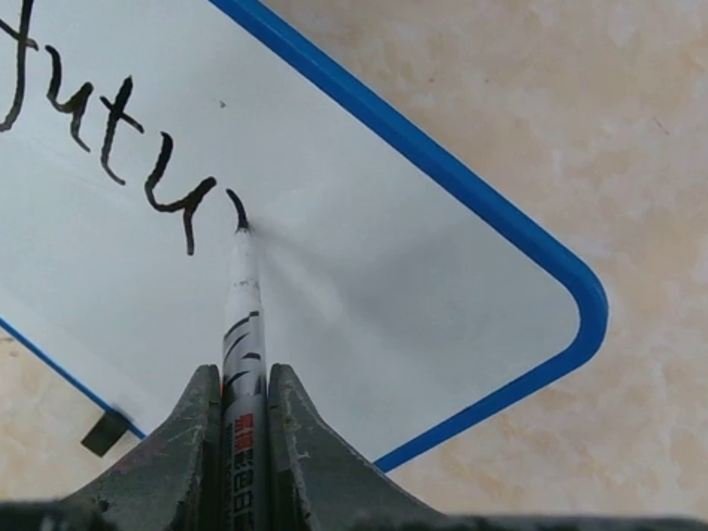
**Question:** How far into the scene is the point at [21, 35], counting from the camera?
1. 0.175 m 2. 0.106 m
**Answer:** 1

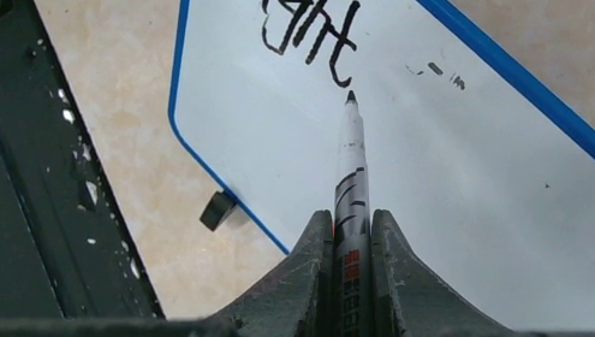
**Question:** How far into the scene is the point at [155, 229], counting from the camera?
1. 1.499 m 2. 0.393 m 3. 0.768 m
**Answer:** 2

